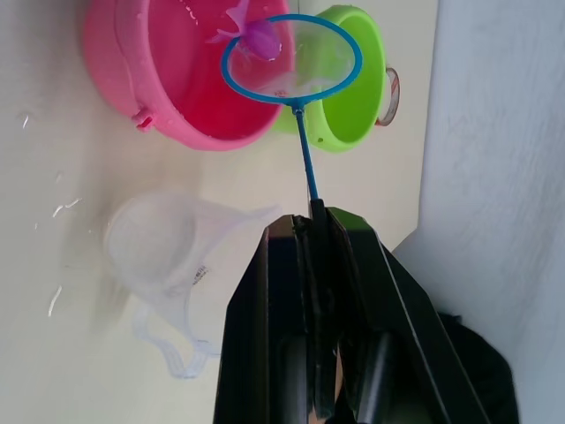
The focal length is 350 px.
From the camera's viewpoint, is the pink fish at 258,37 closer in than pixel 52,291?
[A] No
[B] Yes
B

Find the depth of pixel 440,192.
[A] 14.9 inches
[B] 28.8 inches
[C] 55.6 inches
B

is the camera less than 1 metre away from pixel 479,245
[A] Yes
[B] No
A

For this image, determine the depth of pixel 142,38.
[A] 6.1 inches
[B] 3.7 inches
A

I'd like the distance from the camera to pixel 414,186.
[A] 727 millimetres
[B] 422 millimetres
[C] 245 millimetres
A

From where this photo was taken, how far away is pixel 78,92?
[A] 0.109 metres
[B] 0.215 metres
B

